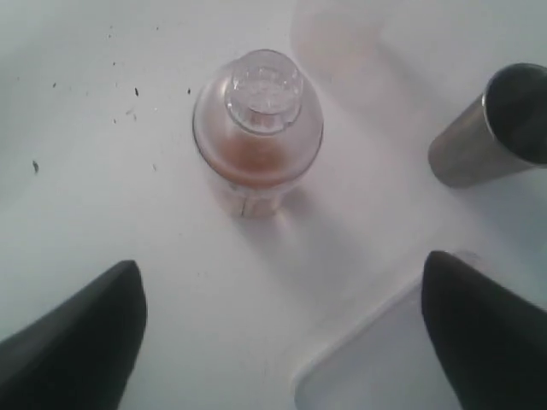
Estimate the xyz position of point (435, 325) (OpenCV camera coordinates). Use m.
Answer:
(0.043, 0.037, 0.112)

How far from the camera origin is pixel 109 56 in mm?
437

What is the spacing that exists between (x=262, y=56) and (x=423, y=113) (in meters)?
0.294

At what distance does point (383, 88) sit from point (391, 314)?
0.788ft

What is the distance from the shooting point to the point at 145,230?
0.398m

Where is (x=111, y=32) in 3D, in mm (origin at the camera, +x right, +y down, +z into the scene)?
(-168, -161, 445)

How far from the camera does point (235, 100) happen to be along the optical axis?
23.0 cm

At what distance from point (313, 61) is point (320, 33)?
0.037 m

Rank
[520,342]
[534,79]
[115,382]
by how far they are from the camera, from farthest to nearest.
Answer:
[534,79] → [115,382] → [520,342]

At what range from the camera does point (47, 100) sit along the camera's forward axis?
418mm

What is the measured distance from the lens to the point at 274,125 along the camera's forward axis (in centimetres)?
23.8

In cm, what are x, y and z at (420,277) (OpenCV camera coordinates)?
(14.7, 9.0, 42.1)

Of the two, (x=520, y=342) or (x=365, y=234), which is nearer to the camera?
(x=520, y=342)

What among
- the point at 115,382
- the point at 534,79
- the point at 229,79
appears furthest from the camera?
the point at 534,79

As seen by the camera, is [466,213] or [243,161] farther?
[466,213]

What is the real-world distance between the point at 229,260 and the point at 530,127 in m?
0.304

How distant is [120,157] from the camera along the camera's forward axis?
413mm

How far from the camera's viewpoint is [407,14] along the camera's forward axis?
1.627 ft

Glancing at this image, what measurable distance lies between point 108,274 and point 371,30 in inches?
17.87

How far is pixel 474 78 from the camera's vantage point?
0.492m

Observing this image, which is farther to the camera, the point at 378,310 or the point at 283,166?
the point at 378,310

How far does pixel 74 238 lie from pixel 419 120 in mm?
371

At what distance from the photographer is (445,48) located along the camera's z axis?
19.41 inches
